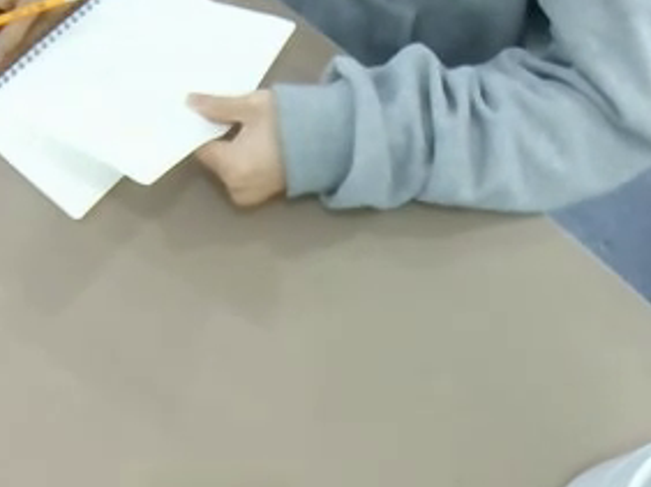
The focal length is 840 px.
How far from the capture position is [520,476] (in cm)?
55.2

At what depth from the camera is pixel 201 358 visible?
56.7 centimetres

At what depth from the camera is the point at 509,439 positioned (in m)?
0.562

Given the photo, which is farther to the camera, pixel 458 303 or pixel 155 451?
pixel 458 303

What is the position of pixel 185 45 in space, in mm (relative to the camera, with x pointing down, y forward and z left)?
(-160, 659, 113)

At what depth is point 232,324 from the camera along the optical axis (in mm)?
578

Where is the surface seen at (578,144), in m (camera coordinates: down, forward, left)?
(-0.073, 0.581, -0.180)

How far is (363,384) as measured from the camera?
1.866 feet

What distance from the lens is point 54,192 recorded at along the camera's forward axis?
604 mm

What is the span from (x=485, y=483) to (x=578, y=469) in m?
0.069

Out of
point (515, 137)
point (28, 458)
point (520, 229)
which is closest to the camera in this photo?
point (28, 458)

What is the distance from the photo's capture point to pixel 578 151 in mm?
583

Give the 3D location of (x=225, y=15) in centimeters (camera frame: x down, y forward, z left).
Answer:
(-18.9, 67.4, 8.3)

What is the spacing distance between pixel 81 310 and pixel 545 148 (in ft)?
1.134

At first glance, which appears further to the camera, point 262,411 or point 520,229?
point 520,229

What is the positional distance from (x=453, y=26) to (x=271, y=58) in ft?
0.492

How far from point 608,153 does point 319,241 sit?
0.220 meters

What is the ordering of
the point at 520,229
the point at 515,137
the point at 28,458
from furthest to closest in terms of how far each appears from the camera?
1. the point at 520,229
2. the point at 515,137
3. the point at 28,458

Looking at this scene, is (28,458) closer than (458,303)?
Yes

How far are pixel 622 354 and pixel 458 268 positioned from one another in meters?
0.139

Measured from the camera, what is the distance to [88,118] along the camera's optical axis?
629 millimetres

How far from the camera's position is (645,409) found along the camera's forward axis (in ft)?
1.895

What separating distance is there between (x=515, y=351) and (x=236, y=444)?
0.208 meters
